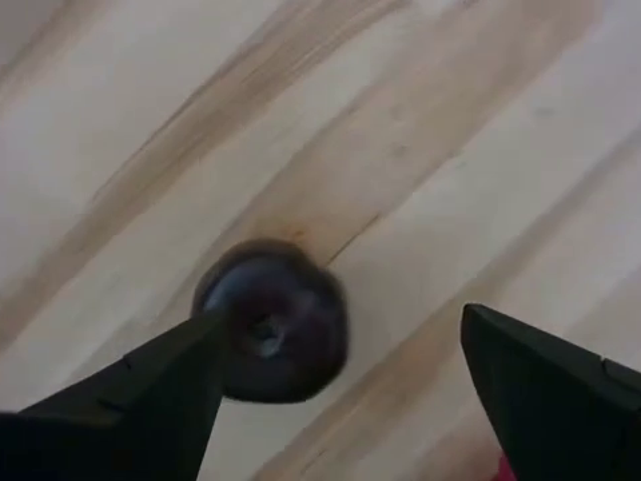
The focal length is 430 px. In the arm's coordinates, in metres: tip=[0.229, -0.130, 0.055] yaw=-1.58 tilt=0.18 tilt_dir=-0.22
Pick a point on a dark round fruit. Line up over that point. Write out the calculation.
Dark round fruit: at (277, 295)
Going straight down, the gripper lands at: (336, 283)
Offset right in the picture ≈ -0.019 m
Offset up in the picture ≈ 0.000 m
Picture right, in the arm's axes = (cos(yaw), sin(yaw)) = (cos(-1.58), sin(-1.58)) = (-0.009, -1.000)
Picture up, in the arm's axes = (-sin(yaw), cos(yaw)) = (1.000, -0.009)
Move = offset right * picture right + offset up * picture up = -0.019 * (-0.009, -1.000) + 0.000 * (1.000, -0.009) = (0.000, 0.019) m
Target = tip + move = (0.229, -0.130) + (0.000, 0.019) = (0.229, -0.111) m
Length of the move = sqrt(0.000^2 + 0.019^2) = 0.019 m
Lined up to begin with (within 0.02 m)? 0.019 < 0.02, so yes
